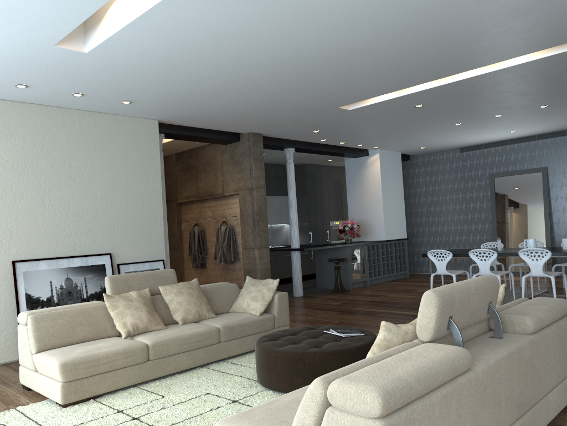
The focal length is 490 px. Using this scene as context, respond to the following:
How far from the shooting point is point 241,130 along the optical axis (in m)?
8.14

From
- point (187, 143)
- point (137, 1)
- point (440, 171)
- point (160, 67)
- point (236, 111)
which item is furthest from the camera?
point (440, 171)

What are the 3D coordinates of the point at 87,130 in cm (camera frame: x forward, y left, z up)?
(635, 253, 106)

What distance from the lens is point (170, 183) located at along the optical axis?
1015 cm

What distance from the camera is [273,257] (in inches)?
460

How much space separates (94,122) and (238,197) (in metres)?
3.03

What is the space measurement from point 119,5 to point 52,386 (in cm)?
310

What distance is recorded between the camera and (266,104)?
6.62 m

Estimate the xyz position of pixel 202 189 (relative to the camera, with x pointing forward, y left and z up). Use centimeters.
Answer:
(937, 155, 45)

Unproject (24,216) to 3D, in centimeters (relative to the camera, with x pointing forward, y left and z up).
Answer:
(574, 303, -4)

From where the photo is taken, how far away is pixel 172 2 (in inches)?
141

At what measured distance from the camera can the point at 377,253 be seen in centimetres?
1103

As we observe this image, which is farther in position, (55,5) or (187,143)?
(187,143)

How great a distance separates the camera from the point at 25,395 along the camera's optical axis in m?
4.26

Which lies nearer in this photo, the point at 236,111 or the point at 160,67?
the point at 160,67

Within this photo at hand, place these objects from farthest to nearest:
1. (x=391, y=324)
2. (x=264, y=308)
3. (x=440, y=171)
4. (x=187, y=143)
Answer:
(x=440, y=171), (x=187, y=143), (x=264, y=308), (x=391, y=324)

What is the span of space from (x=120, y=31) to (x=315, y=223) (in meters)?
9.24

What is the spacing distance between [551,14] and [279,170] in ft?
28.7

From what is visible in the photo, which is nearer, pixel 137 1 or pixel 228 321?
pixel 137 1

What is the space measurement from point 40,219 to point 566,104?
7.81 meters

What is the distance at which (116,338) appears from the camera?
14.9ft

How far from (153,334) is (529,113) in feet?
23.1

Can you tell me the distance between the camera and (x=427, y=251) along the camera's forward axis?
12.3 metres
